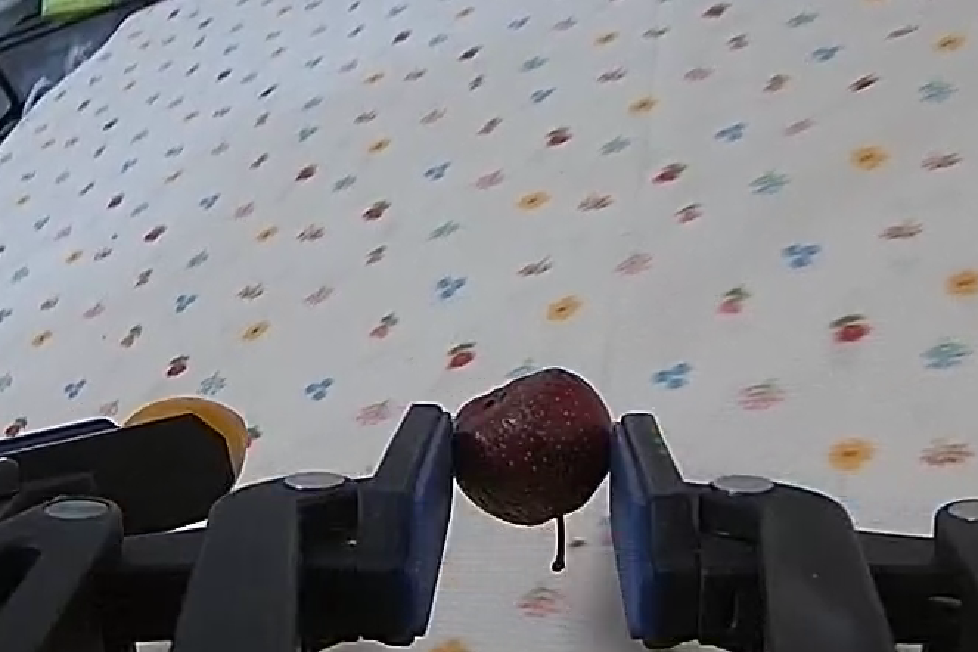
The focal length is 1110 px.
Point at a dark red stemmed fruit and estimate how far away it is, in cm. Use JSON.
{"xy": [527, 446], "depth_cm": 13.4}
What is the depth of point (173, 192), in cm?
37.5
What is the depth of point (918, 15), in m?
0.301
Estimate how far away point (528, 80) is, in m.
0.351
